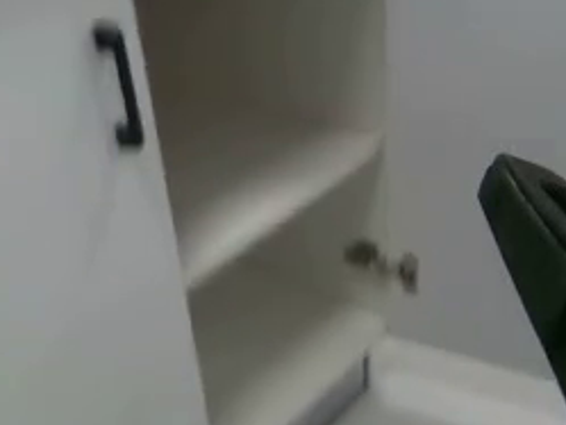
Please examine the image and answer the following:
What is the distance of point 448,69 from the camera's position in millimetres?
883

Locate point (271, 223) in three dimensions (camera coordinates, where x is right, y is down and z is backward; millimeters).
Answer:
(-16, 12, -804)

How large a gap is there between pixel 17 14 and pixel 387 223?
2.082 ft

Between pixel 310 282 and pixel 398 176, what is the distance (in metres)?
0.245

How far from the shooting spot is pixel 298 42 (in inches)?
38.00

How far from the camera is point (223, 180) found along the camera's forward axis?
89.5cm

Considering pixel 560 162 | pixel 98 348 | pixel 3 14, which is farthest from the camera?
pixel 560 162

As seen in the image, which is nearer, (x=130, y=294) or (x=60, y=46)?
(x=60, y=46)

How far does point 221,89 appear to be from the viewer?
1061 millimetres

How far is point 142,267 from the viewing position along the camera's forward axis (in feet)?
2.115

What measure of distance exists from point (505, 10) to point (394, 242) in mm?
332

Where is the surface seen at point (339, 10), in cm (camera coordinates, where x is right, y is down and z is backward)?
(6.2, -24.1, -91.4)

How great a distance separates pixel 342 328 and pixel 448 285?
0.154m

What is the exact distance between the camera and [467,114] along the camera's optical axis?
89.6 cm

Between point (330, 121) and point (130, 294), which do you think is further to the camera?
point (330, 121)

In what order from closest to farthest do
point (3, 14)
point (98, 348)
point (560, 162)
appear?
point (3, 14) < point (98, 348) < point (560, 162)

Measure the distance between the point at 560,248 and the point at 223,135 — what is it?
36.04 inches

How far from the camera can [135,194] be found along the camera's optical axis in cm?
62.0

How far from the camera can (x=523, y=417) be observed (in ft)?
3.566

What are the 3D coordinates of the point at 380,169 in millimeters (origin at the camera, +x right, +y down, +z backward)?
(118, -55, -986)

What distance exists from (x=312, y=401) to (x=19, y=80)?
58.9 cm

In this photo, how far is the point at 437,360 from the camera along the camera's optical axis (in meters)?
1.181
